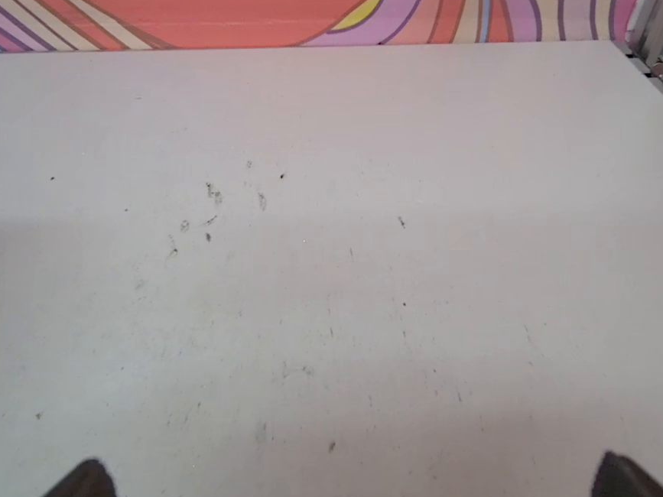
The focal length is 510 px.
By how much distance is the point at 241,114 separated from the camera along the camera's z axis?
0.326 metres

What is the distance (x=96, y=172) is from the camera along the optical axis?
0.952 feet

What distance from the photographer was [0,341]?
21.9 cm

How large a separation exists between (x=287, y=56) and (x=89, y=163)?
15.9 centimetres

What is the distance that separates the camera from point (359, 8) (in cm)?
40.4

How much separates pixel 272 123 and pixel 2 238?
0.508 ft

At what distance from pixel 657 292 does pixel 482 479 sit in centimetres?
12.4

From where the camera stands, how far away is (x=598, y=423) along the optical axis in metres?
0.196

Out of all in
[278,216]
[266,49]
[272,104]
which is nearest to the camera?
[278,216]

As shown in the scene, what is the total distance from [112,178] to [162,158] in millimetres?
29

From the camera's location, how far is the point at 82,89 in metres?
0.344

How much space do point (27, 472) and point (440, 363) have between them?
15.2 cm

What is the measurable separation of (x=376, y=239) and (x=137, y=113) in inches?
7.11

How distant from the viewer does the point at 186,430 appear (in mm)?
195

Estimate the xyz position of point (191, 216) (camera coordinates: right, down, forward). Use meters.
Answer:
(-0.072, -0.017, 0.267)

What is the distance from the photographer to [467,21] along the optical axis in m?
0.417

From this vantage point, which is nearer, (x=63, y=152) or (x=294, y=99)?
(x=63, y=152)

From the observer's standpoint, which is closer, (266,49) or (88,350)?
(88,350)

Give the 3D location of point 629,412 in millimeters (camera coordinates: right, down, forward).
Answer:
(113, 57, 198)

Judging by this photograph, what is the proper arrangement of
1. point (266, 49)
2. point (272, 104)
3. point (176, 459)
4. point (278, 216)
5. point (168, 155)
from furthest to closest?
point (266, 49), point (272, 104), point (168, 155), point (278, 216), point (176, 459)

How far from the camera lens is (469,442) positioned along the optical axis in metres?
0.192

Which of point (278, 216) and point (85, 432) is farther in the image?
point (278, 216)

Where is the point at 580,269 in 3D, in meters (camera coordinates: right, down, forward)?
(0.119, 0.009, 0.244)
